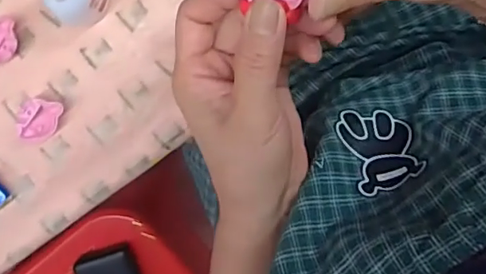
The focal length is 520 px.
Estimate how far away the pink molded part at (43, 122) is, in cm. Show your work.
Edges: (17, 117), (62, 117)
True size ≈ 3.2 cm
Apparent size = 62 - 17 = 45 px
Distance from the camera = focal length · true size / apparent size = 520 · 3.2 / 45 = 37.0 cm
